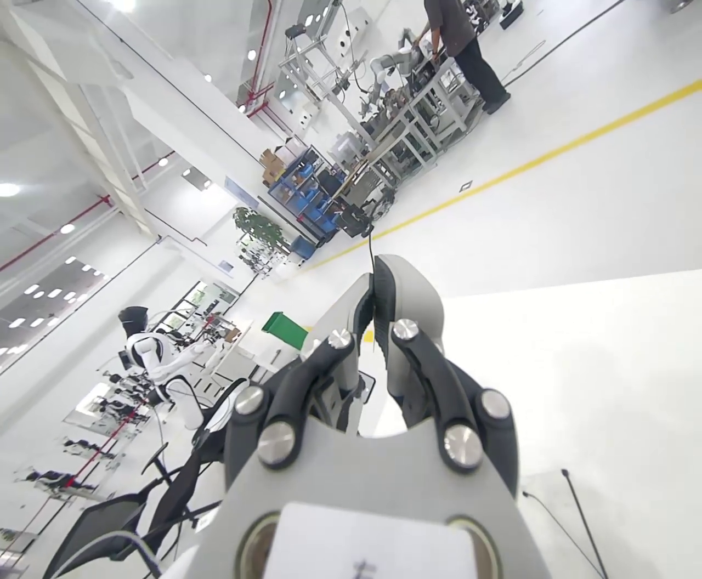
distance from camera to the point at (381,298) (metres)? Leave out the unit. 0.1
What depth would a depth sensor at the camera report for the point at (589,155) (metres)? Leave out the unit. 1.5
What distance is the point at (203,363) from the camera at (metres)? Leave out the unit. 2.5
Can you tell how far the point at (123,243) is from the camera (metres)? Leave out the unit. 5.9
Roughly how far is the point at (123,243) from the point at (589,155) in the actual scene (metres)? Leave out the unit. 8.6
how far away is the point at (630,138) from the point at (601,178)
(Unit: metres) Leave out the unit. 0.3
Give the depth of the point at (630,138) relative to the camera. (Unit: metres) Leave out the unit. 1.3
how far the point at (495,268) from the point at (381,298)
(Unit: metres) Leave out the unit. 1.5
